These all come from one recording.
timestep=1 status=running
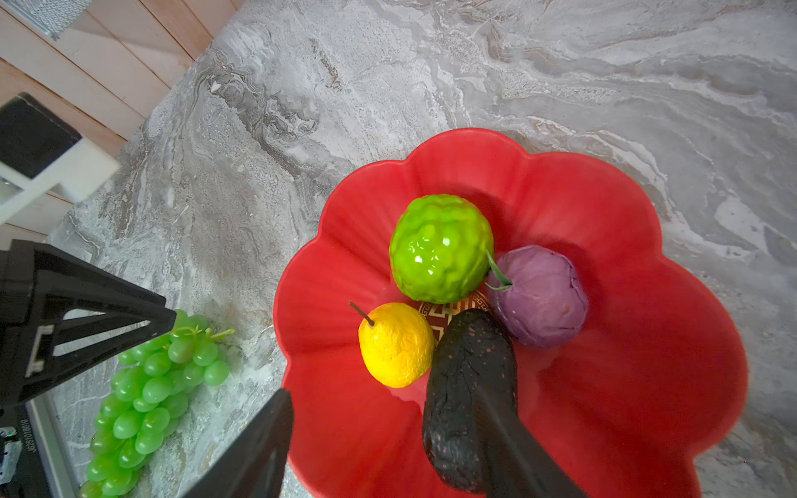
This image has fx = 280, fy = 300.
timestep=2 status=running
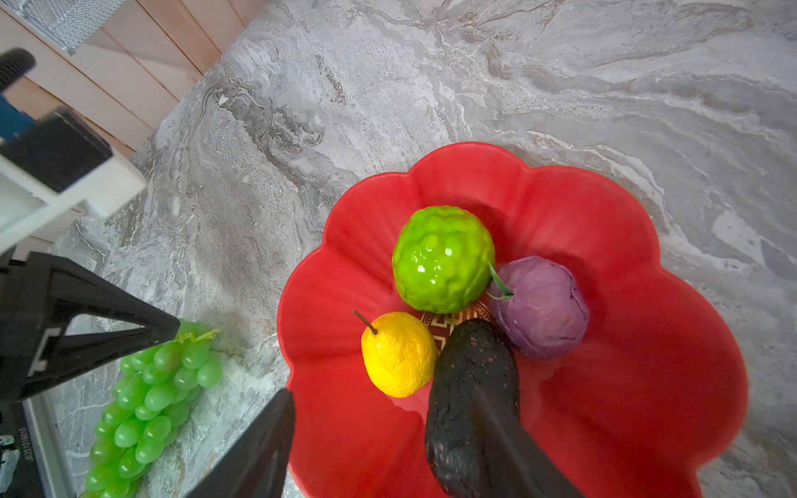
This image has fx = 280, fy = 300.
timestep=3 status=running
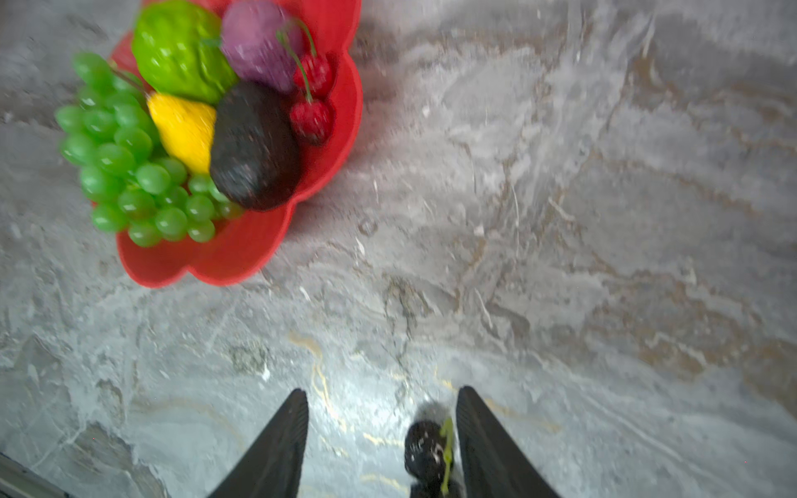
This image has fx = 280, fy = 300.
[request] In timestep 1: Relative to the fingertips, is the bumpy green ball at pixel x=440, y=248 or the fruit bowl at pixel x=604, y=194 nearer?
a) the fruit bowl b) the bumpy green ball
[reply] b
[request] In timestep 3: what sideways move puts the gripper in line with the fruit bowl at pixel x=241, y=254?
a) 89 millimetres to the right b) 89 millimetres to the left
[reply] b
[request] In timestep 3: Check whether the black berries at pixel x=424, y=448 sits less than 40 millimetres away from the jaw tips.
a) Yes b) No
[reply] b
